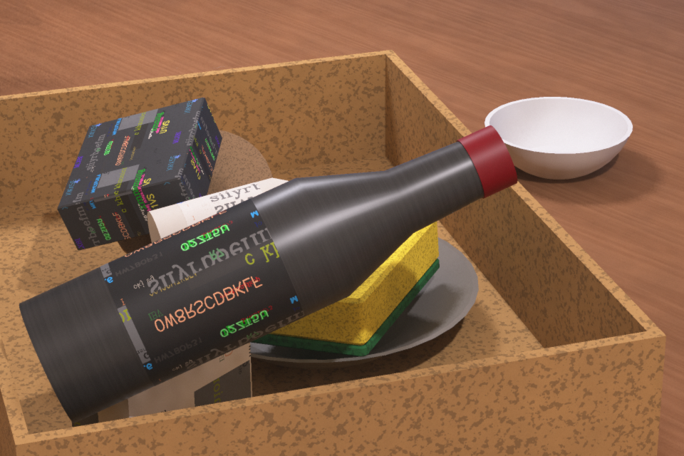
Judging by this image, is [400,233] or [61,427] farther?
[61,427]

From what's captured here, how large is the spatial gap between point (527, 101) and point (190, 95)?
0.233 metres

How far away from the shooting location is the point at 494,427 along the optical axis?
831mm

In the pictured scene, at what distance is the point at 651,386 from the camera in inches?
33.39

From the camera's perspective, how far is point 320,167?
3.906 ft

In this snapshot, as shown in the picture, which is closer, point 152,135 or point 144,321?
point 144,321

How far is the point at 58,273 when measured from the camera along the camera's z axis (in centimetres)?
105.8

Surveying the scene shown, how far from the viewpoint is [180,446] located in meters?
0.785

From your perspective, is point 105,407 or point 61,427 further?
point 61,427

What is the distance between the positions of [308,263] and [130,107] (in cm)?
36.3

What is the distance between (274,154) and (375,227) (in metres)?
0.372

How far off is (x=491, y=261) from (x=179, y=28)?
497mm

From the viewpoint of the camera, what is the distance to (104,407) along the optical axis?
81.7 cm

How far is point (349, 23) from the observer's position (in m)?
1.453

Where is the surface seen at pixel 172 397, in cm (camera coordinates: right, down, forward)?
(-8.0, 8.0, 85.8)

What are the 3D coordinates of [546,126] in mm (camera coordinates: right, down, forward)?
(138, -68, 1222)

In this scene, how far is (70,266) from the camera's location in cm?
106.6

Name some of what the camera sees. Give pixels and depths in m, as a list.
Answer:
- bottle [245,272]: 0.803 m
